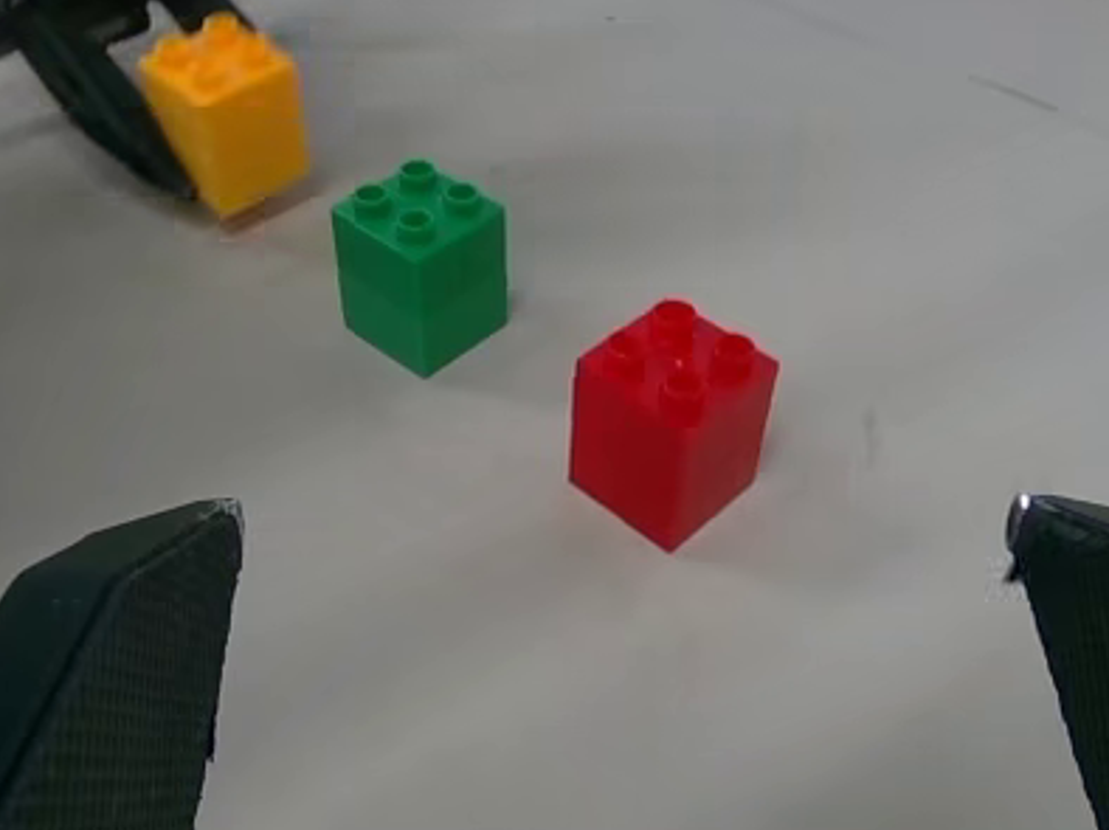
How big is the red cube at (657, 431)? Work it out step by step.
Actual size ≈ 4.5 cm
Endpoints: (604, 504), (730, 332)
Size in the image = sqrt((730 - 604)^2 + (504 - 332)^2) = 213 px
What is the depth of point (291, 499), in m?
0.24
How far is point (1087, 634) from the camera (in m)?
0.09
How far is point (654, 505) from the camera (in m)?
0.23
